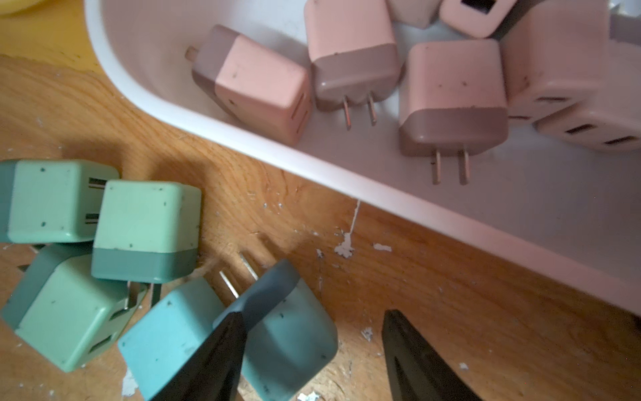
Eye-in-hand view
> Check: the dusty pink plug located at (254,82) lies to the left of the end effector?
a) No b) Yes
b
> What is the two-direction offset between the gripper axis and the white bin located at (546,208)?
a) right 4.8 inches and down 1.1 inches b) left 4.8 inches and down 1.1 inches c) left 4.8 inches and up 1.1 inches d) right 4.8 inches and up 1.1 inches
d
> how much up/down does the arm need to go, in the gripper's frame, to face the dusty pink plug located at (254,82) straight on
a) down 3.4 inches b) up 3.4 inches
b
